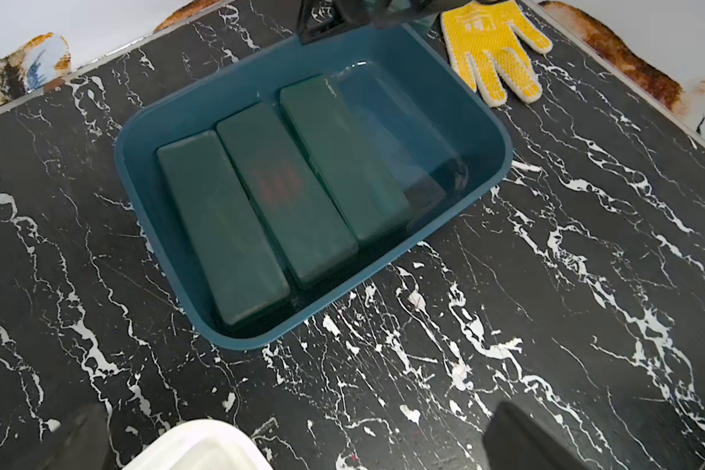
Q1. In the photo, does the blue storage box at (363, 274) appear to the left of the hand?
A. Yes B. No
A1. B. No

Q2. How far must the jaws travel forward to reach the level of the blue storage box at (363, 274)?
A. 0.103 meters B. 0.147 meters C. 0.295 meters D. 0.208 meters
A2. D. 0.208 meters

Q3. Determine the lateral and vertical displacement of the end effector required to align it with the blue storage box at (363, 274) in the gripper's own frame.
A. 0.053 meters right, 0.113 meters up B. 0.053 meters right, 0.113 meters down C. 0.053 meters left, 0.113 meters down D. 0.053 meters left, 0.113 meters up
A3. B. 0.053 meters right, 0.113 meters down

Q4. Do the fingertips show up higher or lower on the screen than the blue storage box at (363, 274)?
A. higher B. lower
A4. B. lower

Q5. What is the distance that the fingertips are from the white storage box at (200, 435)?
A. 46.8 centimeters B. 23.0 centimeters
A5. B. 23.0 centimeters

